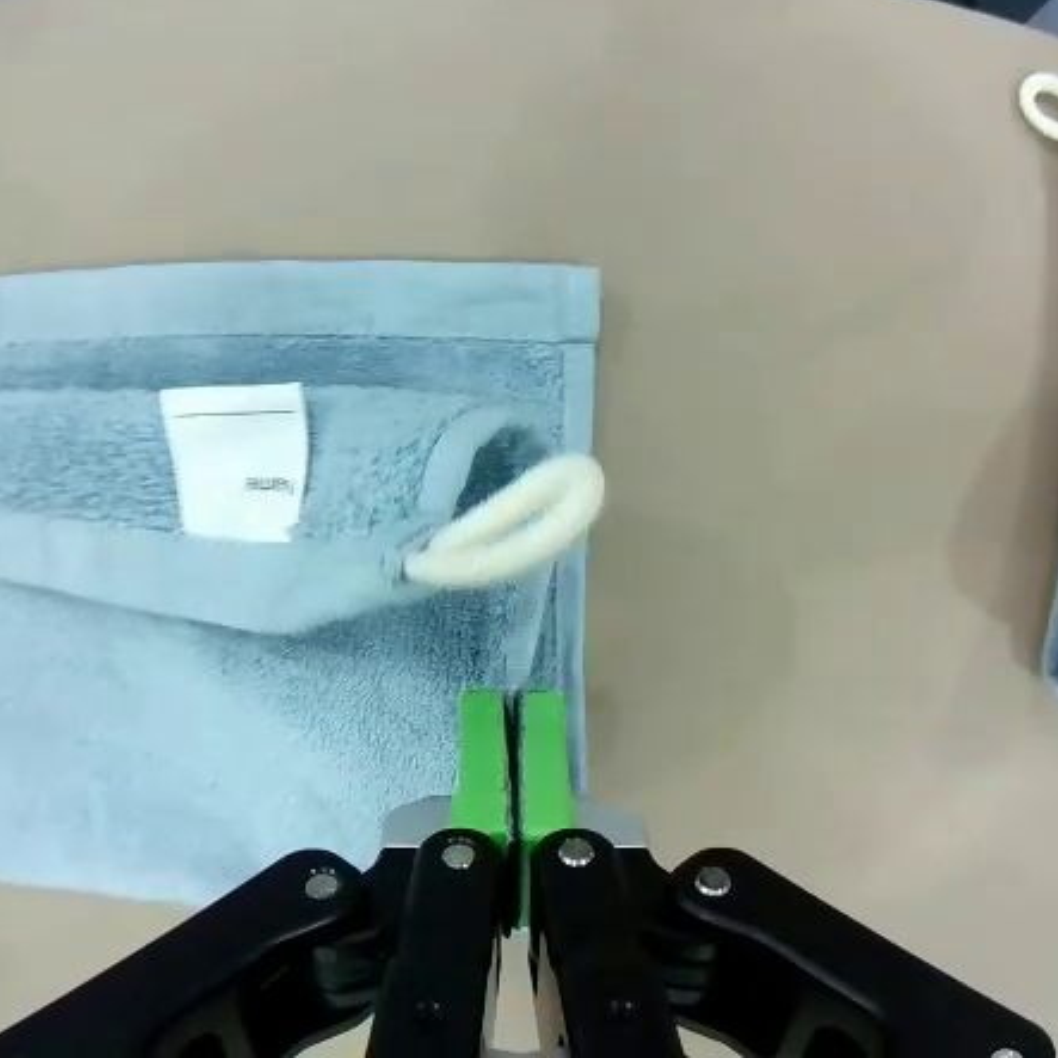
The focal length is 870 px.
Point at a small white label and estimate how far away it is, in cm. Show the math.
Location: (237, 438)
Opposite edges: (232, 388), (239, 538)
Size in pixels = √((239 − 232)² + (538 − 388)²) = 150 px
Real size ≈ 3.5 cm
Depth = focal length × real size ÷ size in pixels = 870 × 3.5 ÷ 150 = 20.3 cm
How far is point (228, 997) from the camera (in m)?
0.082
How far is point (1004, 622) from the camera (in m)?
0.217
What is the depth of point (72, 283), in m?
0.196
